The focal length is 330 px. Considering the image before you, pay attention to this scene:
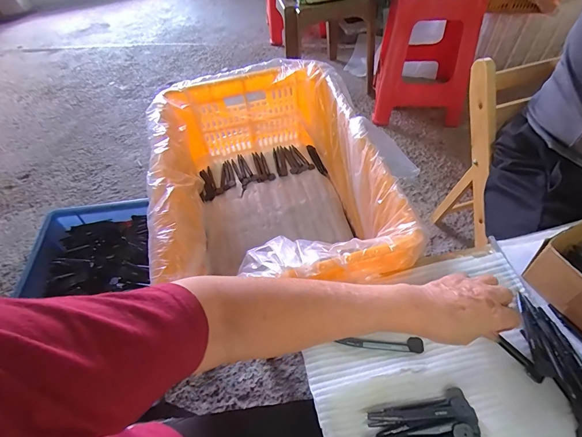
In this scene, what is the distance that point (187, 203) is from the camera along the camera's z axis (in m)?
0.53

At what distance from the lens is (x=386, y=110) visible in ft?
4.42

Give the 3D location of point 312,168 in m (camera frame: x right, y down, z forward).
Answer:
(0.049, -0.117, 0.773)

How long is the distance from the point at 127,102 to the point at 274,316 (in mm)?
1577

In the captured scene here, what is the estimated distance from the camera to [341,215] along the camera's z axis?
699mm

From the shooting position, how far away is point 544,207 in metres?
0.58

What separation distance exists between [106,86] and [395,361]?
1.74 metres

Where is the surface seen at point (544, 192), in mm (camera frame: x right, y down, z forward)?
(451, -47, 591)

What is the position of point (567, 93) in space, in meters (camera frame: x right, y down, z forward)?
(0.469, -0.212, 0.563)

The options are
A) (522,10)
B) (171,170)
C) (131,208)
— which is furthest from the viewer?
(522,10)

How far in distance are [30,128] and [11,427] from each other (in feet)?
5.33

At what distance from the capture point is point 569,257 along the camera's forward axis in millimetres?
396

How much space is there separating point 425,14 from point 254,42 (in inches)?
36.50

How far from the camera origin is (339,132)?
1.972 feet

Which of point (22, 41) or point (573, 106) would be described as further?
point (22, 41)

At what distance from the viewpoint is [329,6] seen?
1.21 meters

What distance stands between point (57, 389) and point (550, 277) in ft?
1.48

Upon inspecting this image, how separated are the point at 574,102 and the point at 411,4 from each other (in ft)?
2.21

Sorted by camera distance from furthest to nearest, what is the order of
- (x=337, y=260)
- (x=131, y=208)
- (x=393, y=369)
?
(x=131, y=208) → (x=337, y=260) → (x=393, y=369)

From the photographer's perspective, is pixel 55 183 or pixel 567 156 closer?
pixel 567 156

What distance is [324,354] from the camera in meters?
0.37

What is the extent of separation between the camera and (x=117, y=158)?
4.454ft
